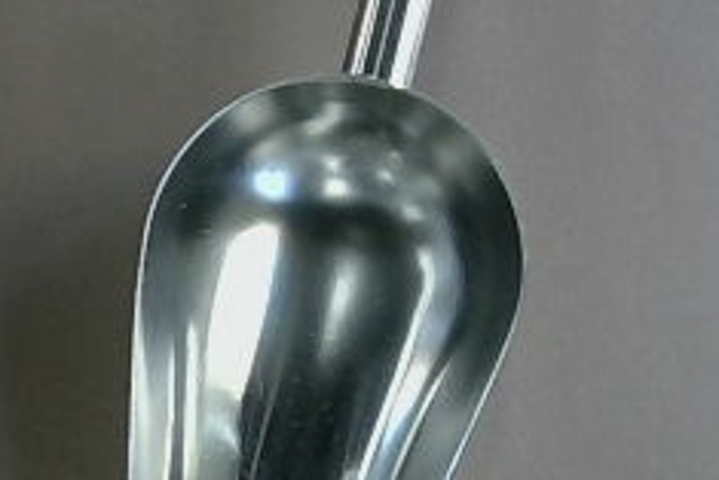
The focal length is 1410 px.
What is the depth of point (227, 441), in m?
0.366
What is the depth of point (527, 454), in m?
0.390
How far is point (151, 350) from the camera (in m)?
0.357
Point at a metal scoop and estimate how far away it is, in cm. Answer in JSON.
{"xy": [331, 258], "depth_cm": 37.1}
